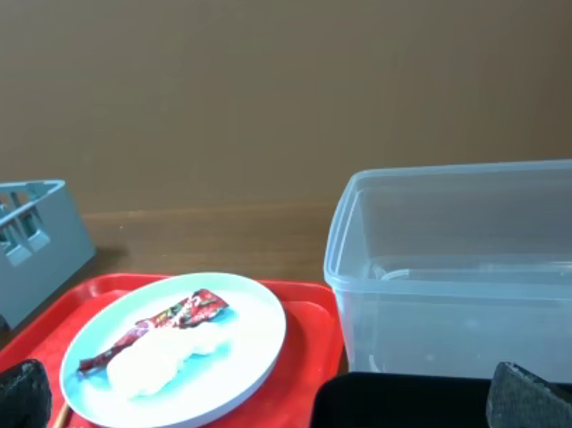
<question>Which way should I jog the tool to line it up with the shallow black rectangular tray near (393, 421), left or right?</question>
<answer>right</answer>
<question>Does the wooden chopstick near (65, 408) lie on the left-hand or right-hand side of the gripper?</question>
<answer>left</answer>
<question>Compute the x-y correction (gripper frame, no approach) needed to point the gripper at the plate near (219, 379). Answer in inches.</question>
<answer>1.5 to the left, 7.3 down</answer>
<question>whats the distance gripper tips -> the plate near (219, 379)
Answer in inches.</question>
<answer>10.5</answer>
